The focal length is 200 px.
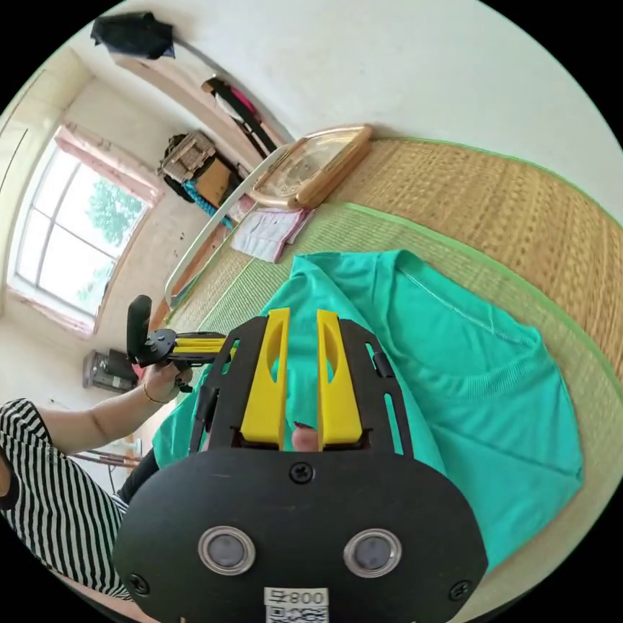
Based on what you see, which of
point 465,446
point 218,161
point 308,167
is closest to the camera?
point 465,446

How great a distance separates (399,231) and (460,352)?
0.766ft

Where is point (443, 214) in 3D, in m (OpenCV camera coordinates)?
(0.236, -0.173, 0.296)

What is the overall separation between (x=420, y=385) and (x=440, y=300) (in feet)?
0.386

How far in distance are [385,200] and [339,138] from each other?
1.120 feet

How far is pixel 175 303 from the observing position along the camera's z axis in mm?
852

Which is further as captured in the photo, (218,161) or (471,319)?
(218,161)

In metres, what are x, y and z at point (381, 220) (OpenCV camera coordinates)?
(0.142, -0.182, 0.371)

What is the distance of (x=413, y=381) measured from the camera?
9.26 inches

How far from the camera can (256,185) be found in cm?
71.0

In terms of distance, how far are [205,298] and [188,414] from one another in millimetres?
421

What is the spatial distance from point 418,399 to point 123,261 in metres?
3.631

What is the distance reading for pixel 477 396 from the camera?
18.1 centimetres

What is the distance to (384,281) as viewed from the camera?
12.11 inches

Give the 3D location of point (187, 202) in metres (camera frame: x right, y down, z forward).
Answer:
(-1.718, -1.547, 2.286)

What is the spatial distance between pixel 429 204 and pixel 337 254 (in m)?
0.208

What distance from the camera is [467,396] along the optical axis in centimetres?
18.9

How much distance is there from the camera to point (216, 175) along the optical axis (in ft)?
6.027

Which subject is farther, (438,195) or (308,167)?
(308,167)

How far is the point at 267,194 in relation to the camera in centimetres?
61.4

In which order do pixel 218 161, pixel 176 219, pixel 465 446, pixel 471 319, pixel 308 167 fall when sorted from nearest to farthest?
pixel 465 446, pixel 471 319, pixel 308 167, pixel 218 161, pixel 176 219

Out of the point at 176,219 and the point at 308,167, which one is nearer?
the point at 308,167

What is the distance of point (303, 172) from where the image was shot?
0.546 metres
